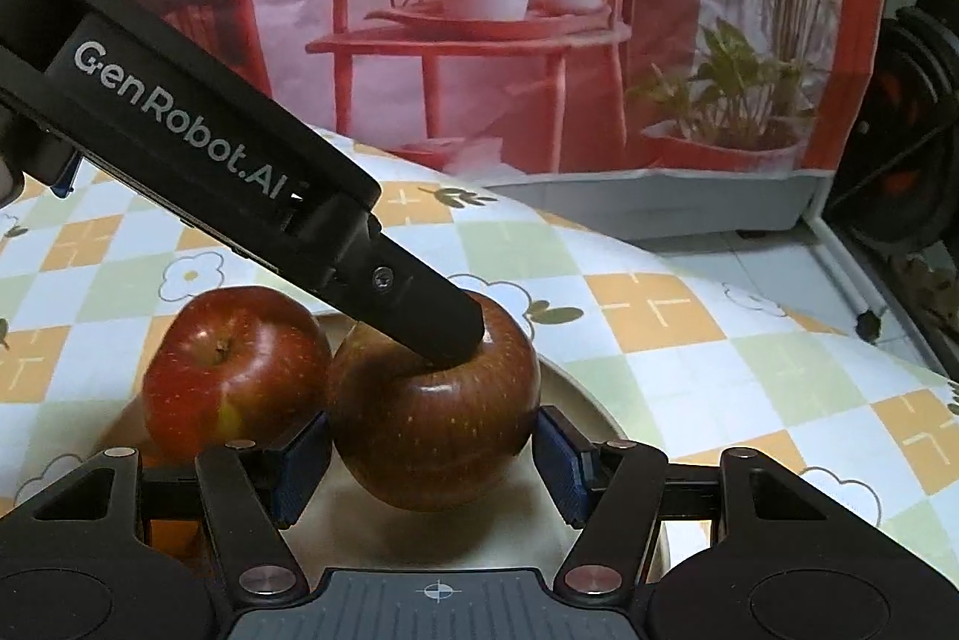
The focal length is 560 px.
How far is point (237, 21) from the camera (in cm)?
67.0
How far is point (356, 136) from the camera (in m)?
0.812
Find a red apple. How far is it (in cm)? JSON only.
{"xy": [426, 437], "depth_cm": 11.8}
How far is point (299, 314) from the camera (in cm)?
17.6
